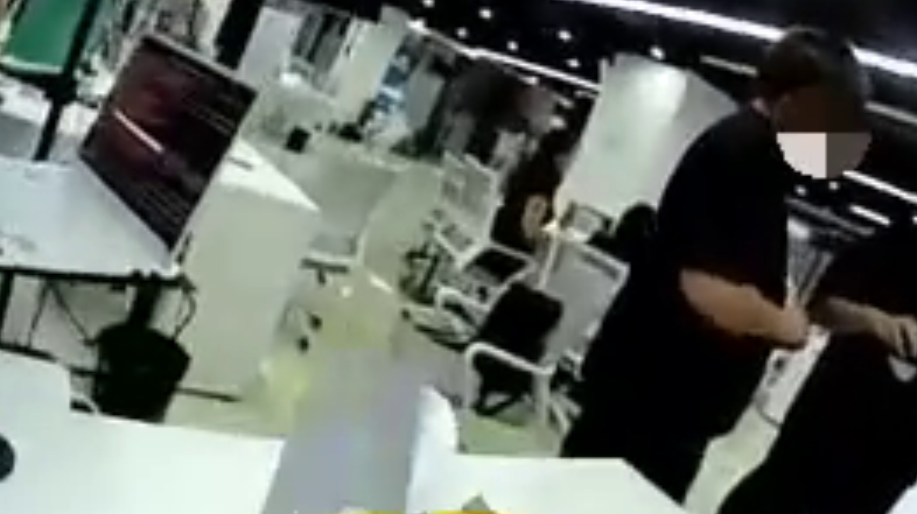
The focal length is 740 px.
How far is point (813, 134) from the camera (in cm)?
133.3
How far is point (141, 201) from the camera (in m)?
0.92
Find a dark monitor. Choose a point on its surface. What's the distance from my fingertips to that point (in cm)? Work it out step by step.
Where the fingertips would meet: pixel (467, 486), depth ≈ 12.8 cm
Dark monitor: pixel (162, 138), depth ≈ 93.8 cm
Ahead = object depth − fingertip depth = 93.8 − 12.8 = 81.0 cm
Right of the fingertips ≈ -33.3 cm
Down from the fingertips ≈ -11.9 cm
Straight-line distance = √(ahead² + right² + down²) = √(81.0² + (-33.3)² + (-11.9)²) = 88.4 cm
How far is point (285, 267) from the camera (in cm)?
227.9
